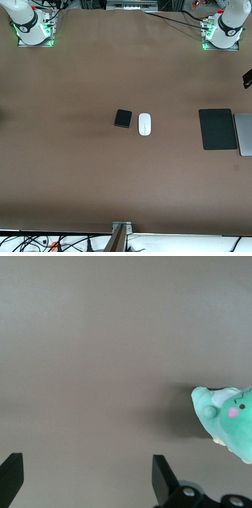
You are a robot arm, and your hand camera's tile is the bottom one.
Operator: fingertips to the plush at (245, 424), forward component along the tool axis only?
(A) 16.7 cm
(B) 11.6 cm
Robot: (A)
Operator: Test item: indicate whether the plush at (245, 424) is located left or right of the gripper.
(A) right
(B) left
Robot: (A)
